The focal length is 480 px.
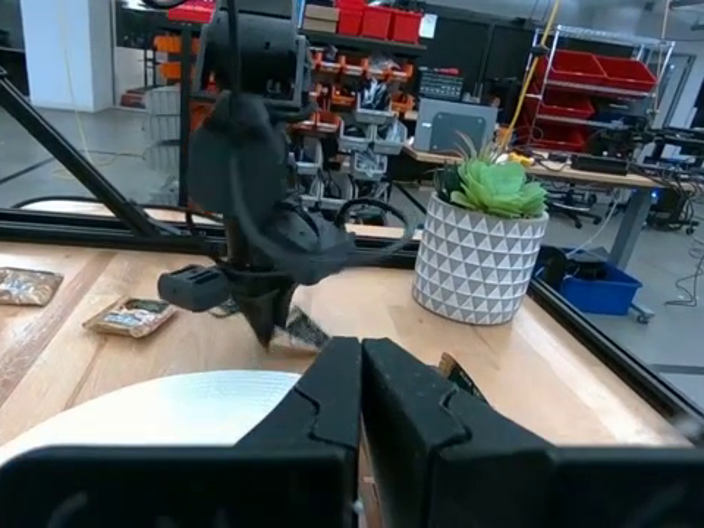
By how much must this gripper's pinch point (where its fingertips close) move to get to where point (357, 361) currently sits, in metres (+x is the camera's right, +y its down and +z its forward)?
(0.000, -0.001, -0.023)

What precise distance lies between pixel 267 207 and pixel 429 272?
0.285 m

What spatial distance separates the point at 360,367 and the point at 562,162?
9.249 ft

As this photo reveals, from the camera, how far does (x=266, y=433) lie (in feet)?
0.197

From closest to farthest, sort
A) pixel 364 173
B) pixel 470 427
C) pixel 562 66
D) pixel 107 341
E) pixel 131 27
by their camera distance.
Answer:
pixel 470 427 → pixel 107 341 → pixel 364 173 → pixel 562 66 → pixel 131 27

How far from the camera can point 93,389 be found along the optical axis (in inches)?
13.62

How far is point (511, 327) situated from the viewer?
55.3 cm

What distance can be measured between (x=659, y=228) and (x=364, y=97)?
345.7 centimetres

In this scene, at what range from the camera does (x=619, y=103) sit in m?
3.743

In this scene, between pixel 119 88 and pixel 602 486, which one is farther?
pixel 119 88

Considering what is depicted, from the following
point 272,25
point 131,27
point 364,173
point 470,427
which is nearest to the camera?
point 470,427

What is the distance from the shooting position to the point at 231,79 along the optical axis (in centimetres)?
32.1

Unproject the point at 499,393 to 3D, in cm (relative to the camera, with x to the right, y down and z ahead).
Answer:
(13.0, 11.6, 43.2)

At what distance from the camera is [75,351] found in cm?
38.2

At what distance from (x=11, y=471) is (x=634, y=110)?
14.570 ft

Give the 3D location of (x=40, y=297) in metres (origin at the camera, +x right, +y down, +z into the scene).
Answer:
(-0.313, 0.033, 0.446)

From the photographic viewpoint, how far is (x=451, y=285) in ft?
1.757

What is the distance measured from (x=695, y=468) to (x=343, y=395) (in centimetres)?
4.4

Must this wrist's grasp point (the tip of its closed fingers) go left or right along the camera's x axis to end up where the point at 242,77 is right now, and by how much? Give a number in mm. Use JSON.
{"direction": "left", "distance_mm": 81}

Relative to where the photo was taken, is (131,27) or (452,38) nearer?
(452,38)

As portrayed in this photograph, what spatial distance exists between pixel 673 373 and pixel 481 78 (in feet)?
8.230

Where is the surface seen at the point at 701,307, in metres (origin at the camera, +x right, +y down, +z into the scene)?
(2.086, 0.260, 2.986)

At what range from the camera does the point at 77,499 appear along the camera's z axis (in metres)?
0.034

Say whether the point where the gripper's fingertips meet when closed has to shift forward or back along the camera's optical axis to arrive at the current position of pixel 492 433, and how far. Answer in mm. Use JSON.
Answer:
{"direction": "back", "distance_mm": 48}

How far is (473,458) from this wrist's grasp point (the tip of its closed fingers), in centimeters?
5.9

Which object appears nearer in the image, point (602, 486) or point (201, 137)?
point (602, 486)

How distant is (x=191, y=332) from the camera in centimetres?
43.9
